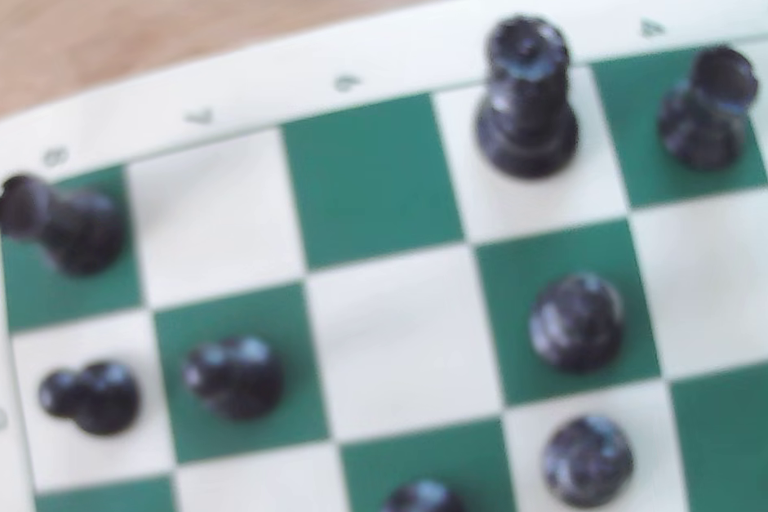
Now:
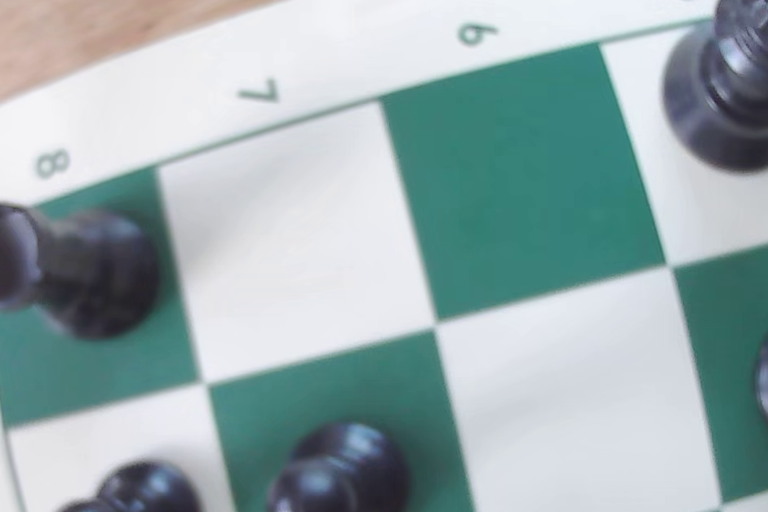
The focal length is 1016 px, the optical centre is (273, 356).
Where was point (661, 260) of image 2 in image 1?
[463, 239]
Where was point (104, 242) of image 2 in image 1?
[88, 209]
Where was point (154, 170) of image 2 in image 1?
[125, 166]
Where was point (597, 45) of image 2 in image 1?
[429, 94]
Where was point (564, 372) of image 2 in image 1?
[390, 311]
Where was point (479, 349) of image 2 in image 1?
[335, 294]
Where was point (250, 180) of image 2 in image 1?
[190, 175]
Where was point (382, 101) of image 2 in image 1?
[281, 127]
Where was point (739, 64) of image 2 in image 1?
[500, 104]
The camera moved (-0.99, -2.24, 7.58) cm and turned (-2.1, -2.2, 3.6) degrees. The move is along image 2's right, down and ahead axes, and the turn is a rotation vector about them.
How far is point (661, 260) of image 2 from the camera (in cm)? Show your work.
Same point in image 1: (463, 239)
Lens distortion: too large to triangulate
Estimated depth ~ 14.3 cm
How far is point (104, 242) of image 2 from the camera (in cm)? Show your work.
Same point in image 1: (88, 209)
Lens distortion: small
Corrected for the turn = (88, 209) rotated by (2.1, 2.2, -3.6) degrees = (117, 183)
Parallax in y = 183 - 242 = -59 px
Pixels from centre = 183 - 356 = -173 px
Depth = (focal length * move down - pixels from centre * move ahead) / parallax = (1016 * (-2.24) - (-173) * 7.58) / (-59) = (-2275.84 - (-1311.34)) / (-59) = -964.5 / (-59) = 16.3 cm
